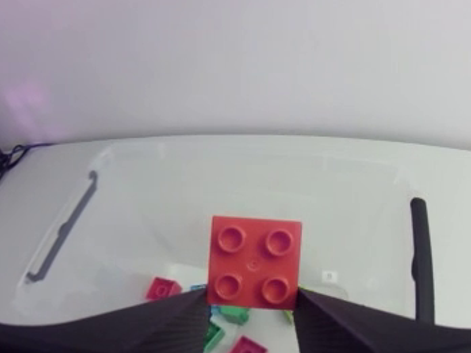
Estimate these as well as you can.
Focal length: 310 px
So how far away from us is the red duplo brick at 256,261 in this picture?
Somewhere near 103mm.
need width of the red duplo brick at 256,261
Looks like 31mm.
